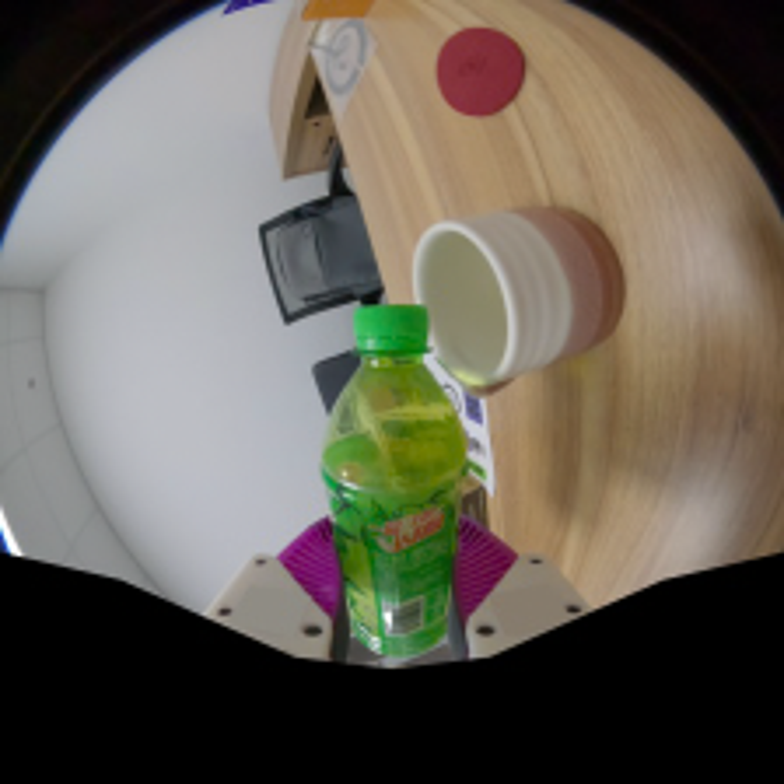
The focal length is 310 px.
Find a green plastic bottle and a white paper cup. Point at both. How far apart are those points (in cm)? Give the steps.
Green plastic bottle: at (393, 460), depth ≈ 9.1 cm
White paper cup: at (509, 295), depth ≈ 9.3 cm
Gap across the image ≈ 6.5 cm
Depth gap = 9.3 - 9.1 = 0.2 cm
Total distance = sqrt(gap across the image^2 + depth gap^2) = sqrt(6.5^2 + 0.2^2) = 6.5 cm
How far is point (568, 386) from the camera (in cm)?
17.6
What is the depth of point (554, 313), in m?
0.100
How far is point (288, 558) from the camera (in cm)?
9.7
